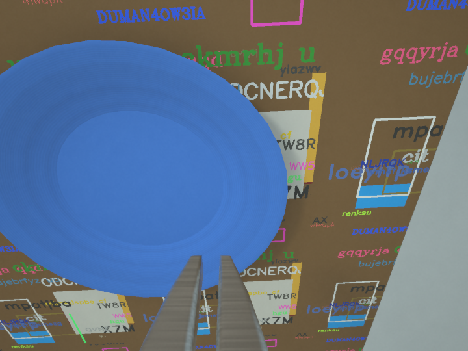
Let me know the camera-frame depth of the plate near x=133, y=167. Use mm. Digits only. 224
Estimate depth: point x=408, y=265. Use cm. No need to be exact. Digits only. 150
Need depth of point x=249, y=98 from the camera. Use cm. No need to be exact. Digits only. 20
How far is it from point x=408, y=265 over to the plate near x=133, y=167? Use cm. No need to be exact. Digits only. 164
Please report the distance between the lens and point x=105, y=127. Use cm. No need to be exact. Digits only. 21
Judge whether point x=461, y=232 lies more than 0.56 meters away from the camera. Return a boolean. True
